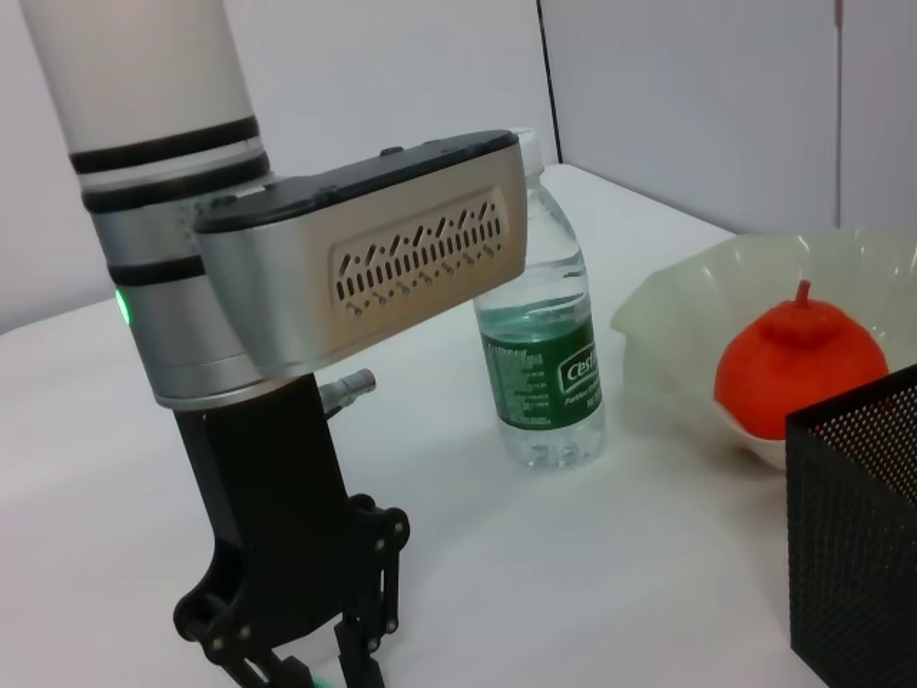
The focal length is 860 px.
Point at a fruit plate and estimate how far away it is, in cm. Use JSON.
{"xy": [679, 321], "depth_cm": 51.3}
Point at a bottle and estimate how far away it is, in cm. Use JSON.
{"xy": [533, 318], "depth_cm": 42.5}
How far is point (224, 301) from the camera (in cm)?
24.8
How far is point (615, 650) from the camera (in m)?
0.358
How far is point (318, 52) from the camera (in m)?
0.821
